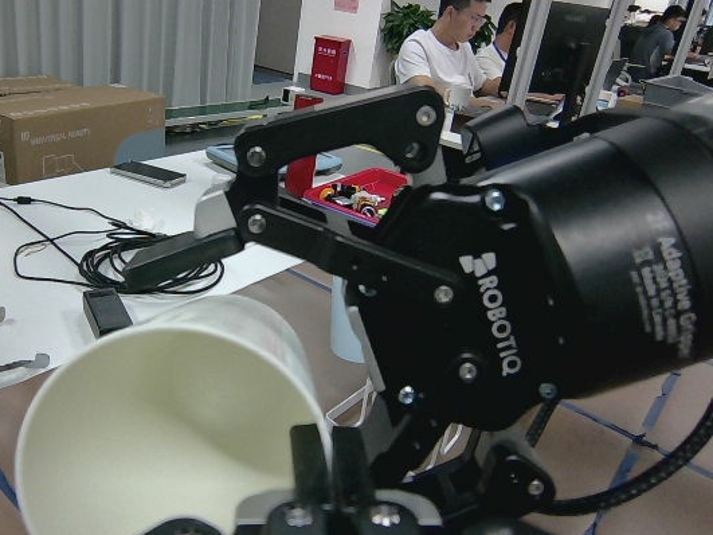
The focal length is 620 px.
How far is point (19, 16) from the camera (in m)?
3.457
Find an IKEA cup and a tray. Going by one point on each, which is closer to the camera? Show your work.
IKEA cup: pixel (165, 422), depth ≈ 21.5 cm
Tray: pixel (380, 183), depth ≈ 146.9 cm
Depths: 21.5 < 146.9
Closer to the camera: IKEA cup
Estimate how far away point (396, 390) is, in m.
0.189
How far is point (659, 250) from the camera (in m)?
0.158
